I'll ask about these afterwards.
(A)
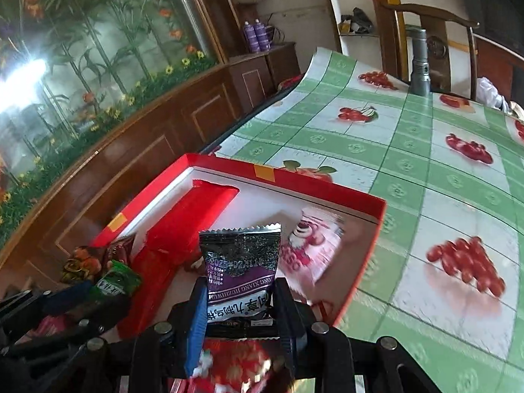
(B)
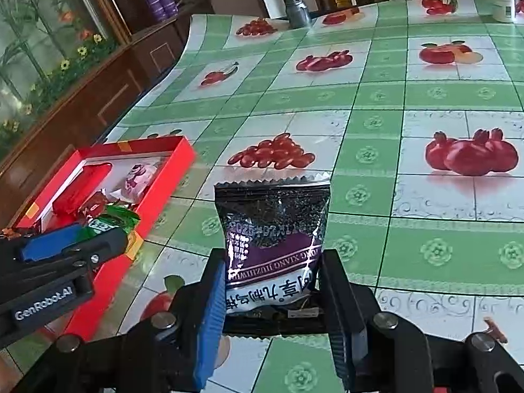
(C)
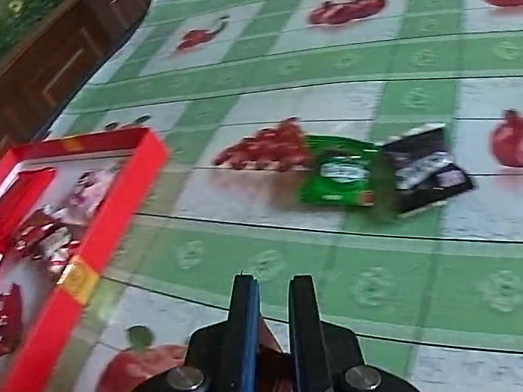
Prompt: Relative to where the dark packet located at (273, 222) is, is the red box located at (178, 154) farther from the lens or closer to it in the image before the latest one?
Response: farther

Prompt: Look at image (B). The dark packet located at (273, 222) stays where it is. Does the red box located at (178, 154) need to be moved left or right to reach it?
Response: right

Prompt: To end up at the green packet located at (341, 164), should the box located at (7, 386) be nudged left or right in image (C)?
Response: right

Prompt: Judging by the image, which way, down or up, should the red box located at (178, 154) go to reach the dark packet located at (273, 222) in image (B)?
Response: down

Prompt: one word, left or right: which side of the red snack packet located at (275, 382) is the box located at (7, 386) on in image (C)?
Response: left

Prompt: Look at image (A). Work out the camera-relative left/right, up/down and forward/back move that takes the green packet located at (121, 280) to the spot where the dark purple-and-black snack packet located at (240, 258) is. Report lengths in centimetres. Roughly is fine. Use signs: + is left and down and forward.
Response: -10, -3, -6

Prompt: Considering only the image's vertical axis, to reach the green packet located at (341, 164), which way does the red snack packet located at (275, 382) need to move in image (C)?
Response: up

